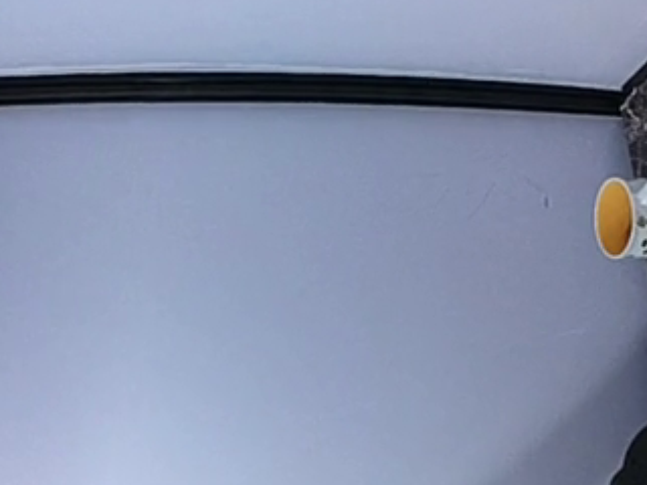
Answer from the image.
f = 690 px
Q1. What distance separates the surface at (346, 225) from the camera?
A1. 85.6cm.

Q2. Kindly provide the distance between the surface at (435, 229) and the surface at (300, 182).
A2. My estimate is 18.0cm.

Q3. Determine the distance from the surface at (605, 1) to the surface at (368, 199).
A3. Approximately 37.8cm.

